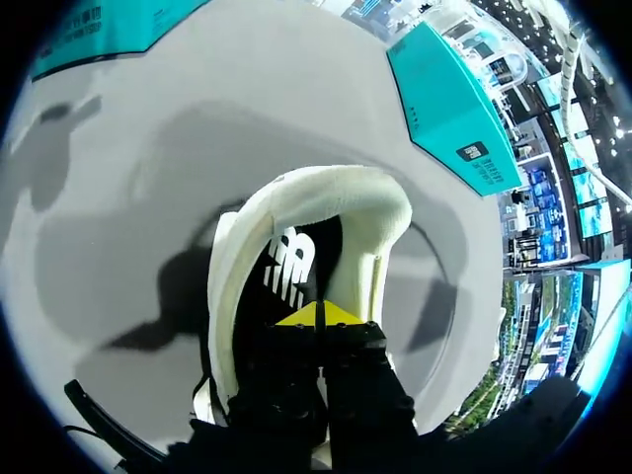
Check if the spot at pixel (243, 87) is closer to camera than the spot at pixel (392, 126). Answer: Yep.
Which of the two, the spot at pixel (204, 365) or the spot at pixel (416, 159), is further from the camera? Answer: The spot at pixel (416, 159).
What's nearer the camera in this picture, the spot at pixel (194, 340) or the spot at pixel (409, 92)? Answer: The spot at pixel (194, 340).
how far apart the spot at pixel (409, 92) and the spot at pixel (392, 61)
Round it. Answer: 0.13m.
